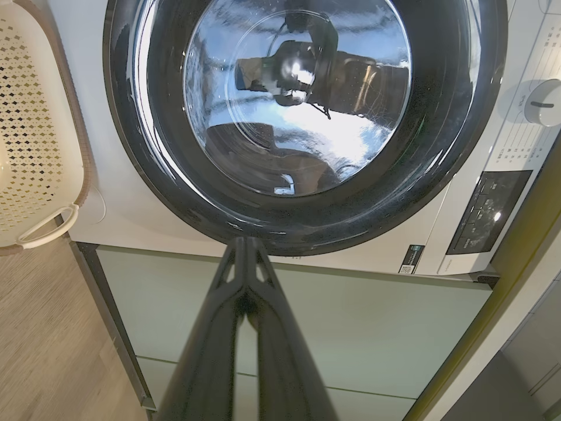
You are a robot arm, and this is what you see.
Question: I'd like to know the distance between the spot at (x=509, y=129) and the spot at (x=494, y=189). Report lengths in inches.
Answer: ~3.5 inches

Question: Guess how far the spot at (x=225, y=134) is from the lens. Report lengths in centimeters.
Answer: Around 42.2 centimeters.

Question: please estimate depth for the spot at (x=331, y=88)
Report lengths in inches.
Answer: Approximately 15.4 inches.

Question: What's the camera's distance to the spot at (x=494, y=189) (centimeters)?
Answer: Around 44.1 centimeters.

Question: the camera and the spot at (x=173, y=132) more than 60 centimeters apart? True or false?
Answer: False.

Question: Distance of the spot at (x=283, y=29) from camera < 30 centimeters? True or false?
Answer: False.

